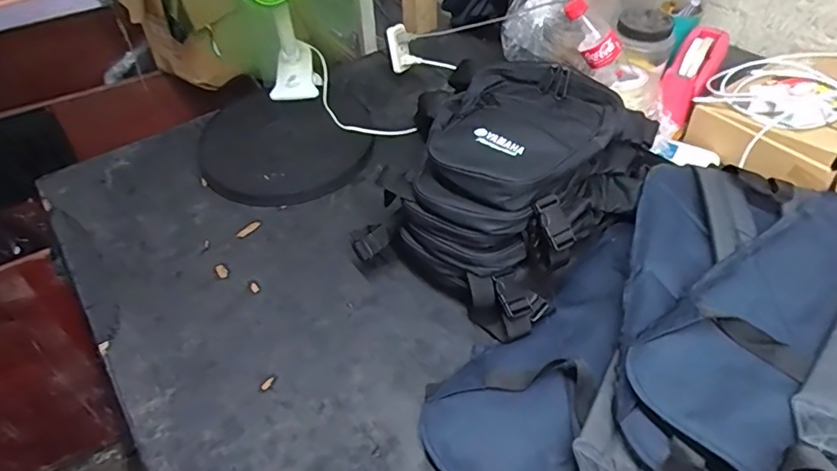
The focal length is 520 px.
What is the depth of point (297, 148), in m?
0.837
